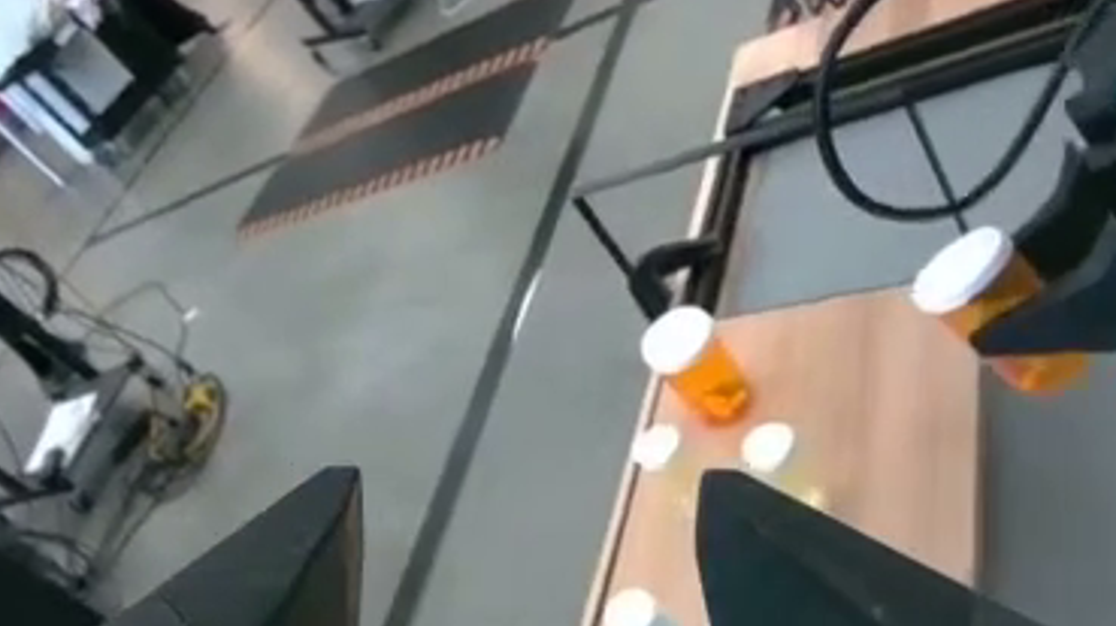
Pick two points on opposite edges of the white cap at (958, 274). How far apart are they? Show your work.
Physical size ≈ 4.6 cm
Edge pixels: (924, 309), (1003, 230)
Size in pixels = √((1003 - 924)² + (309 - 230)²) = 112 px
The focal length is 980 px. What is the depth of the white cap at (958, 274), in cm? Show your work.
Distance = focal length · physical size / size in pixels = 980 · 4.6 / 112 = 40.2 cm
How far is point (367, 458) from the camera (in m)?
2.37
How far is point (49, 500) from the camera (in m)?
3.18
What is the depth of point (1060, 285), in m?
0.39
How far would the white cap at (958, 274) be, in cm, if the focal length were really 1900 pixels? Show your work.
Distance = focal length · physical size / size in pixels = 1900 · 4.6 / 112 = 78.0 cm
